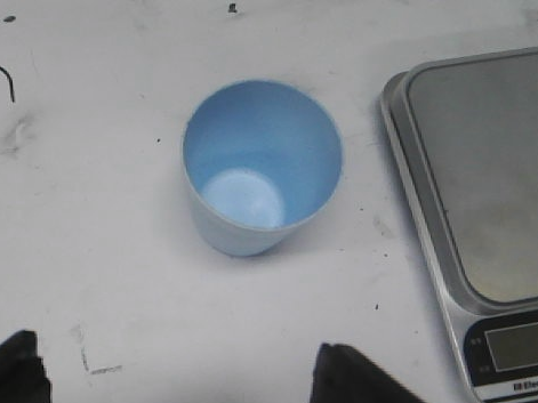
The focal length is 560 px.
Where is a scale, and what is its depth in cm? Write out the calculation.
Pixel: (470, 120)
Edge pixels: (468, 57), (468, 385)
Span in pixels = 385 - 57 = 328 px
Physical span ≈ 18.5 cm
Distance = focal length · physical span / span in pixels = 560 · 18.5 / 328 = 31.6 cm
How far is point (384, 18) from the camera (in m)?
0.380
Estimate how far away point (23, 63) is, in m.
0.360
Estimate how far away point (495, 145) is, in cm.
31.1
